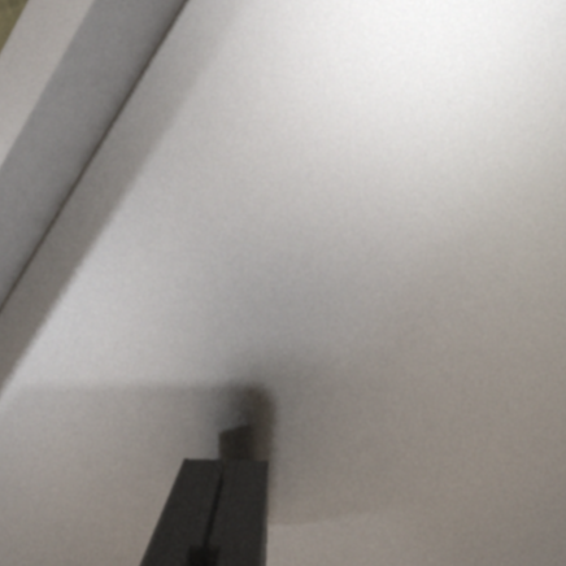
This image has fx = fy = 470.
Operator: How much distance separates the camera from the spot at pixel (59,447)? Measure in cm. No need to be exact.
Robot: ~9 cm
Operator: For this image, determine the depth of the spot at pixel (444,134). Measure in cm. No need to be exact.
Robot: ~8 cm
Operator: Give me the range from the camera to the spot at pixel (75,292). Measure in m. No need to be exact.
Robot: ~0.08 m
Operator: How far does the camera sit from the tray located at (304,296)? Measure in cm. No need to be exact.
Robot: ~8 cm
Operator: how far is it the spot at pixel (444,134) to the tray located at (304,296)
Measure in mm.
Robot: ~35 mm
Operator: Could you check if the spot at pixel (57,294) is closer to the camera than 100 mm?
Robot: yes
